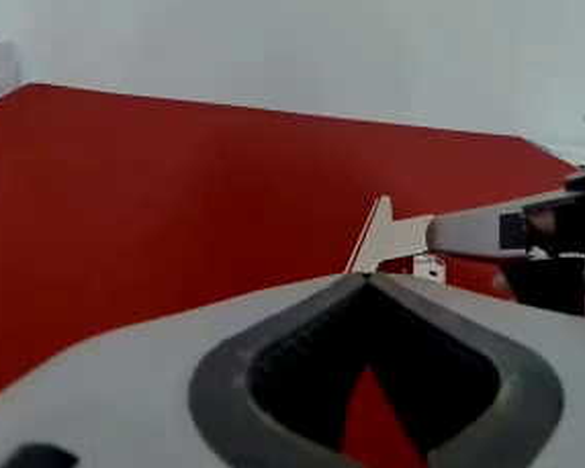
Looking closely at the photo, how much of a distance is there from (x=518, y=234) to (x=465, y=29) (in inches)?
23.69

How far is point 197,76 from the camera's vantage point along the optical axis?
50.3 cm

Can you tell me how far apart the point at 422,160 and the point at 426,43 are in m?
0.27

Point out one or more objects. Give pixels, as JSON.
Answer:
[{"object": "clip", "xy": [375, 236]}]

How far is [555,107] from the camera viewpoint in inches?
25.56

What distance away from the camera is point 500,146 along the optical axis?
1.952ft

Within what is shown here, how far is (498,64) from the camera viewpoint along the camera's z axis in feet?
1.79

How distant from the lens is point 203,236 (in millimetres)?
280

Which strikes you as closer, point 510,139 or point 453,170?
point 453,170

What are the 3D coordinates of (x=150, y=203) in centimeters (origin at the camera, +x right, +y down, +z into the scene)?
(-13.6, -2.4, 29.8)

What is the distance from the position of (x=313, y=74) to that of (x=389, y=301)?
532mm

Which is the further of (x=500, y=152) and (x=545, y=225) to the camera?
(x=500, y=152)

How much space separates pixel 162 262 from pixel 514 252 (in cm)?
24.2

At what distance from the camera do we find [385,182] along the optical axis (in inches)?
15.43

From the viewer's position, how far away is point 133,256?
24.7cm

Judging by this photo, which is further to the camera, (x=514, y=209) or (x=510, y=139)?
(x=510, y=139)

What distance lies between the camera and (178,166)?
354 millimetres

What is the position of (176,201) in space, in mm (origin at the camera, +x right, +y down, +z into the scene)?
(-113, -28, 307)
